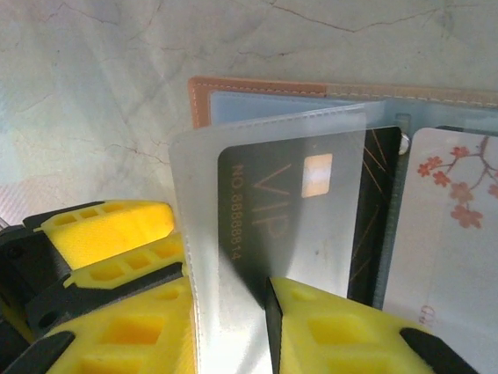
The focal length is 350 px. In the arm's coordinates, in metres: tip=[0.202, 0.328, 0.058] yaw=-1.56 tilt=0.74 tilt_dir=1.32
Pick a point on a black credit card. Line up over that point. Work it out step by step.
Black credit card: pixel (277, 207)
Spot straight below the gripper: (235, 294)
Gap right in the picture ≈ 0.007 m
Gap up in the picture ≈ 0.025 m
Picture right, in the arm's axes = (cos(yaw), sin(yaw)) = (cos(-1.56), sin(-1.56)) = (0.011, -1.000)
Picture up, in the arm's axes = (-sin(yaw), cos(yaw)) = (1.000, 0.011)
Move = gap right × picture right + gap up × picture up = 0.007 × (0.011, -1.000) + 0.025 × (1.000, 0.011) = (0.025, -0.007) m
New position = tip + move = (0.202, 0.328) + (0.025, -0.007) = (0.227, 0.321) m
Length of the move = √(0.025² + (-0.007)²) = 0.026 m
Lined up before moving (within 0.02 m)? 0.026 ≥ 0.02, so no
